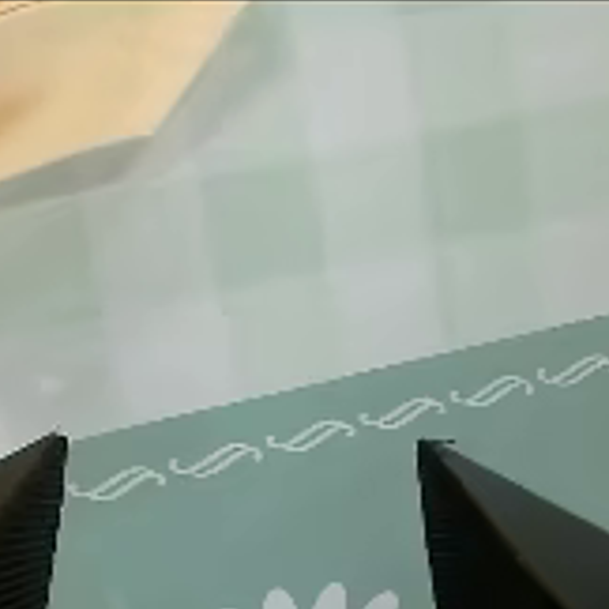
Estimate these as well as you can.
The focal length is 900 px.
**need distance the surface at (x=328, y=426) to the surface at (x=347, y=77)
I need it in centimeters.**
12.2 centimeters

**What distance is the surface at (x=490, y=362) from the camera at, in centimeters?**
33.7 centimeters

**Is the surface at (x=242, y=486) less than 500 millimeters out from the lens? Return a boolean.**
True

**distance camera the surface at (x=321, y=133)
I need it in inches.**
12.2 inches

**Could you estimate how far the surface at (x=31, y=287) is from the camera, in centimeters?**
29.2 centimeters

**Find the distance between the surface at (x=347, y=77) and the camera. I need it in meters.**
0.309 meters

